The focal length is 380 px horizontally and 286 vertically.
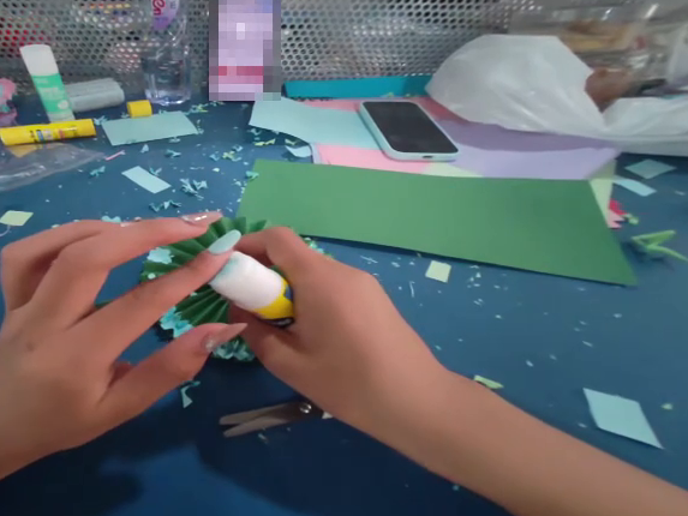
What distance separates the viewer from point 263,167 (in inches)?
14.74

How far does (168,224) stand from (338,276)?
0.260ft

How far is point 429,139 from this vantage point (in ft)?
1.511

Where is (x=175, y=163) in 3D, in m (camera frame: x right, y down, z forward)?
(-0.165, -0.127, 0.348)

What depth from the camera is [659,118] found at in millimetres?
467

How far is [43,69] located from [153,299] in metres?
0.387

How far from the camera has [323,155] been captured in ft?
1.340

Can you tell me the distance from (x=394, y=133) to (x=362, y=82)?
0.171 m

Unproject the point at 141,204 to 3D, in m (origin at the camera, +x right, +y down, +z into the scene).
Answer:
(-0.174, -0.060, 0.299)

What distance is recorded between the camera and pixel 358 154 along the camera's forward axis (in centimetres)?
42.2

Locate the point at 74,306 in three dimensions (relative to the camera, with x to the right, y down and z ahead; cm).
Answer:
(-8.6, 2.4, 10.9)

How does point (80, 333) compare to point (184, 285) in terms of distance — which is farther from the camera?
point (184, 285)

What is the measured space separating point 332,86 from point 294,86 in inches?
2.18

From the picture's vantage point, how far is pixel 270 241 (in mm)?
172

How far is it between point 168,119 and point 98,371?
1.361ft

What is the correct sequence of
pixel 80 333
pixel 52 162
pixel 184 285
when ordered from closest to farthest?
pixel 80 333, pixel 184 285, pixel 52 162

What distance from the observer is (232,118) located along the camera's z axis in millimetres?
432

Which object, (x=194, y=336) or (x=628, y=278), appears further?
(x=628, y=278)

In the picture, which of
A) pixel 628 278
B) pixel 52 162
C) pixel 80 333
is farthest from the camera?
pixel 628 278

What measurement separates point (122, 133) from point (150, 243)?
35.3cm

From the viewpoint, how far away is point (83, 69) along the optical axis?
40.5cm

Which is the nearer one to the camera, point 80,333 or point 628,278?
point 80,333

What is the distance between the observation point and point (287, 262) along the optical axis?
17.0 centimetres
